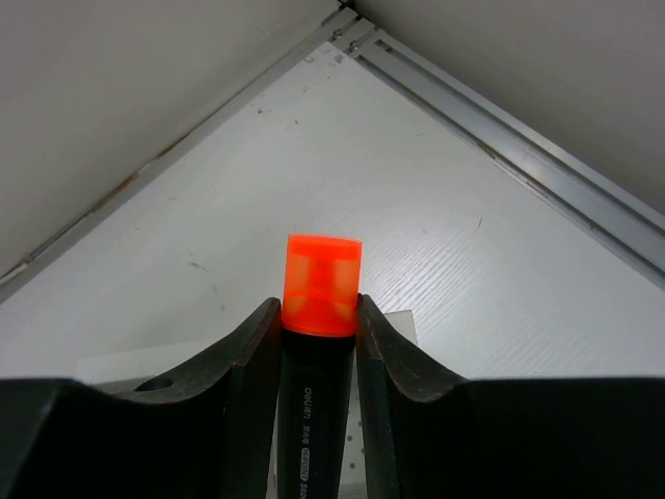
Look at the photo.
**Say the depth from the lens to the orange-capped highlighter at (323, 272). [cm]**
13.1 centimetres.

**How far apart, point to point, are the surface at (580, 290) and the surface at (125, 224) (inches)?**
16.6 inches.

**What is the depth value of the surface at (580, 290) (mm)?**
309 millimetres.

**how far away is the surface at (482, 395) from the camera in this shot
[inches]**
1.3 inches.

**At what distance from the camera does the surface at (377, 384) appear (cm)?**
7.3 centimetres.

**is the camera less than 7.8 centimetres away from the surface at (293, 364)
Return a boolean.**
False

